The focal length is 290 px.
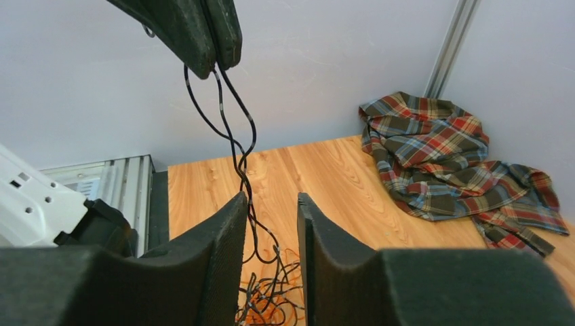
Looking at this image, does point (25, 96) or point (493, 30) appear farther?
point (493, 30)

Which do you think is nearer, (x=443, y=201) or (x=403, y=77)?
(x=443, y=201)

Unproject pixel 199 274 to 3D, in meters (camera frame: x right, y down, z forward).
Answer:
(-0.018, 0.023, 0.060)

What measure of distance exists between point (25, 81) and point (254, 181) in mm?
431

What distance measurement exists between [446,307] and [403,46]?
0.746m

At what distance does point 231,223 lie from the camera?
0.102m

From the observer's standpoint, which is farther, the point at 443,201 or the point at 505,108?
the point at 505,108

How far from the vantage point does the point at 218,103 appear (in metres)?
0.622

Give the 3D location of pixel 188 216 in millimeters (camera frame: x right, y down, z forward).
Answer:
(-171, 99, 518)

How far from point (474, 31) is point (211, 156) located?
2.172ft

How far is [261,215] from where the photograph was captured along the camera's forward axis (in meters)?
0.527

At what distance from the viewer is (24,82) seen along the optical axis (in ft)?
1.611

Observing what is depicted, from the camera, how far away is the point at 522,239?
0.487 m

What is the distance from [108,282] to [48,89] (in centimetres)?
63.4

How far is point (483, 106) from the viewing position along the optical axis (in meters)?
0.660

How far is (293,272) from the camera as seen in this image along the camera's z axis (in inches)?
17.44

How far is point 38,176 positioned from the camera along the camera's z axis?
293 millimetres
